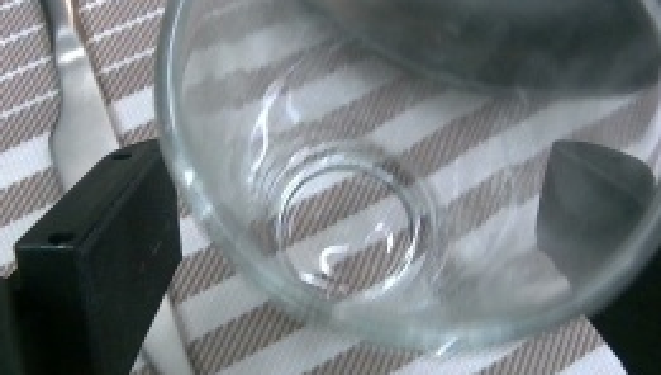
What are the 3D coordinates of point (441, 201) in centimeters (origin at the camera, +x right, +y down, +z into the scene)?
(3.4, 0.4, 17.0)

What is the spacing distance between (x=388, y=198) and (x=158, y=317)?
0.077 metres

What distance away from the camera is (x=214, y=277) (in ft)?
0.538

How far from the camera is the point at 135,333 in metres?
0.081

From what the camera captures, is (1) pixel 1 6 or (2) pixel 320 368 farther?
(1) pixel 1 6

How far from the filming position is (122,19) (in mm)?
182

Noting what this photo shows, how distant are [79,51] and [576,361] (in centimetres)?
18.1

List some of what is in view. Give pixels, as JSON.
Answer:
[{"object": "clear glass tumbler", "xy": [424, 97]}]

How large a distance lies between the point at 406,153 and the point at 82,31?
115 mm

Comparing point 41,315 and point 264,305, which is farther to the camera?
point 264,305

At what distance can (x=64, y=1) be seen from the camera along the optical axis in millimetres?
177

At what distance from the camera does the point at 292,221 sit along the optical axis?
0.170 m

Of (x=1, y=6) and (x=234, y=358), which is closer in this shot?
(x=234, y=358)

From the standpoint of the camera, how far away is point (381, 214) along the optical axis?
0.171 metres

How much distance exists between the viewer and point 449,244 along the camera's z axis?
0.167 meters

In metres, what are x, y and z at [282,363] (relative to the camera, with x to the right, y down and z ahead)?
(-0.014, 0.050, 0.160)

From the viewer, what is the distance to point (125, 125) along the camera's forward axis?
6.81 inches
